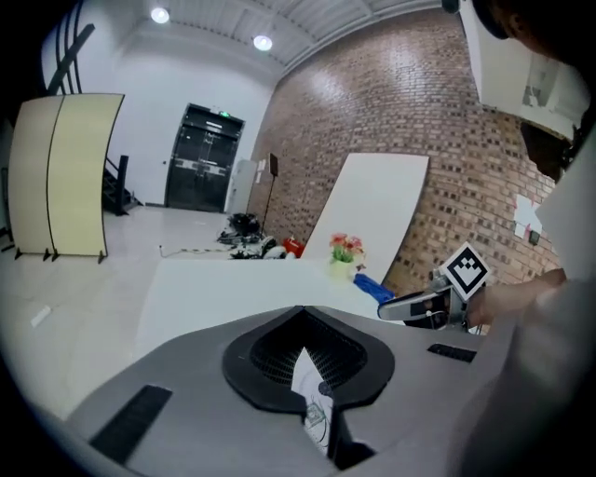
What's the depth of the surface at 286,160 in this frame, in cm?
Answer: 260.1 centimeters or so.
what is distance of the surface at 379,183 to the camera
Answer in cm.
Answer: It's roughly 115.7 centimeters from the lens.
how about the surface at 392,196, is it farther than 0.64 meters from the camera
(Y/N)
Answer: Y.
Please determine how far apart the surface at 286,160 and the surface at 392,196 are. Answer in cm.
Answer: It comes to 222.9 centimeters.
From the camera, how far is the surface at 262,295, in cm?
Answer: About 36.0 centimeters from the camera.
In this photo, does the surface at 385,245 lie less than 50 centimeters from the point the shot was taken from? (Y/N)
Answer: N.
